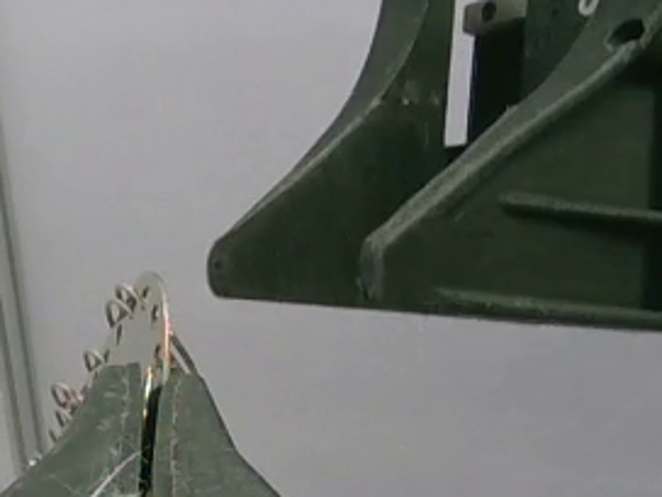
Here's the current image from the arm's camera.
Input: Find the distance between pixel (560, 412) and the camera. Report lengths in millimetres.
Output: 814 mm.
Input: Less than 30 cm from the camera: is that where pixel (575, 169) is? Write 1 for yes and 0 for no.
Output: 1
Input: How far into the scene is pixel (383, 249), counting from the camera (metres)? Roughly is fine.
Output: 0.18 m.
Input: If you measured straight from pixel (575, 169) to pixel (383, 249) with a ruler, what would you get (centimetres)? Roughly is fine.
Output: 5 cm.
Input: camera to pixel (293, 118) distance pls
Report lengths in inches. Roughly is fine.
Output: 32 in.
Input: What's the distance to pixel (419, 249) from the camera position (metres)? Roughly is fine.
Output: 0.19 m.
